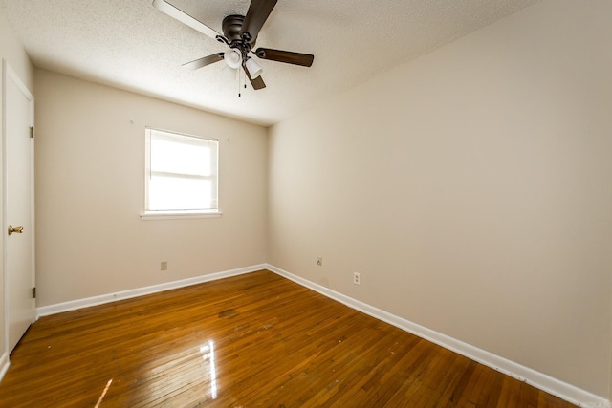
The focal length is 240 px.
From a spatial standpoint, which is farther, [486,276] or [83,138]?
[83,138]

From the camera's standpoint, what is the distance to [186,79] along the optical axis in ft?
8.49

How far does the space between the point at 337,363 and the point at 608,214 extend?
1.94 metres

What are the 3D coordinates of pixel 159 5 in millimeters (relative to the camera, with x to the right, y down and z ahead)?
(-843, -1142, 1362)

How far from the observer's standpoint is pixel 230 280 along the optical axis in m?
3.61

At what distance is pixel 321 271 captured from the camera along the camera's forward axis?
3.18 metres

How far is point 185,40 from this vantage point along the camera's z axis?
1.96 m

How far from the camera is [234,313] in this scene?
2564 millimetres

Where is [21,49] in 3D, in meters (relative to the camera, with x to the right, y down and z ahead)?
(-2.43, -1.32, 2.03)

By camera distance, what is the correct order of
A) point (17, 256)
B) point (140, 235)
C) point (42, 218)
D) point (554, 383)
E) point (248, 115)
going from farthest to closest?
point (248, 115) > point (140, 235) > point (42, 218) > point (17, 256) > point (554, 383)

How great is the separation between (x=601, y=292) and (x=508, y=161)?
0.93 meters

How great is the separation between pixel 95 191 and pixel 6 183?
1.04m

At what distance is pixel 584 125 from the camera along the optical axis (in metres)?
1.43

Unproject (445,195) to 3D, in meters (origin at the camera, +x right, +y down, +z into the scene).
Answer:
(1.19, -0.07, 2.02)

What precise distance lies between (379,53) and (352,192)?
4.54 feet

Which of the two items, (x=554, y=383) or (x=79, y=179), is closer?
(x=554, y=383)

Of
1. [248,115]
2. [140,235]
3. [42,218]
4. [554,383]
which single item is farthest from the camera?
[248,115]

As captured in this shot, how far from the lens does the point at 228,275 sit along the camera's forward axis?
3.76 metres

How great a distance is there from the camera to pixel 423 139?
7.07 ft

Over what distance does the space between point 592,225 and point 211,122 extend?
159 inches

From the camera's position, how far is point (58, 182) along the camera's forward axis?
99.3 inches

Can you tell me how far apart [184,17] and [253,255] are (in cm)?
332

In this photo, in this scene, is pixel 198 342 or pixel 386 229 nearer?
pixel 198 342
